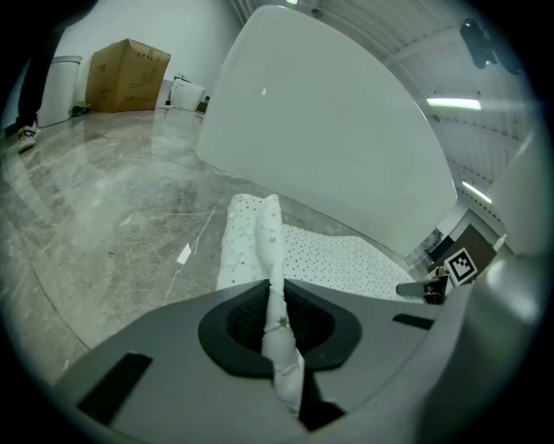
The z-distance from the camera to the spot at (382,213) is 48.8 cm.
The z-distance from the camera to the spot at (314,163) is 39.1 cm.
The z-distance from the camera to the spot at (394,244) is 59.8 cm.
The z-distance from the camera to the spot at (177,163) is 31.7 cm.
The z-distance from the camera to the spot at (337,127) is 31.9 cm.
